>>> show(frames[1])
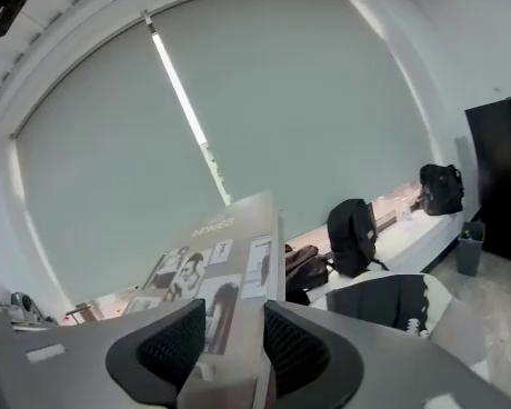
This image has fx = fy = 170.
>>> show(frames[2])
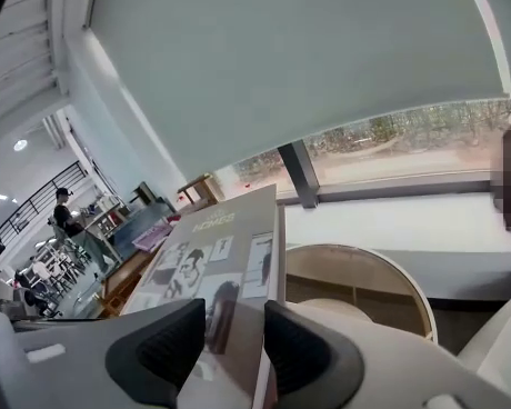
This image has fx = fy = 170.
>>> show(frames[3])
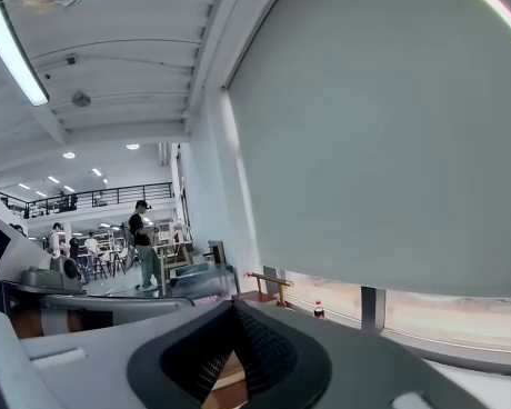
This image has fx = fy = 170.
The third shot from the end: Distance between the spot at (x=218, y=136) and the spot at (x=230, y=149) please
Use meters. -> About 0.101 m, straight-line.
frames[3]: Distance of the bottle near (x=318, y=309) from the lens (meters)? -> The depth is 0.795 m.
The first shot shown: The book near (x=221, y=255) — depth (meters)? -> I'd say 0.135 m.
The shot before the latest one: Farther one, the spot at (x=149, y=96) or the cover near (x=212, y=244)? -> The more distant is the spot at (x=149, y=96).
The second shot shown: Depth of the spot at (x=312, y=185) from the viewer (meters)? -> Approximately 0.791 m.
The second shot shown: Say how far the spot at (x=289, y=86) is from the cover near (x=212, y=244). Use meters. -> The distance is about 0.611 m.
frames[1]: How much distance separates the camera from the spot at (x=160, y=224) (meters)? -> It's roughly 0.883 m from the lens.
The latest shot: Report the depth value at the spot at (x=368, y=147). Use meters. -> Estimated at 0.594 m.
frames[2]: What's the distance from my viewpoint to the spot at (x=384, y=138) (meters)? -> About 0.610 m.
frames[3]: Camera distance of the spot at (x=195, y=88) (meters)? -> Approximately 1.655 m.
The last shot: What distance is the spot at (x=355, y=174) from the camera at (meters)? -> Close to 0.660 m.
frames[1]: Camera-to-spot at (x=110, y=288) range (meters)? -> It's roughly 0.874 m from the lens.
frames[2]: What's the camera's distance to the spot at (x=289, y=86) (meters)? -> The spot at (x=289, y=86) sits about 0.532 m away.
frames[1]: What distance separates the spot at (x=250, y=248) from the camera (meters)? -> 0.133 m, roughly.
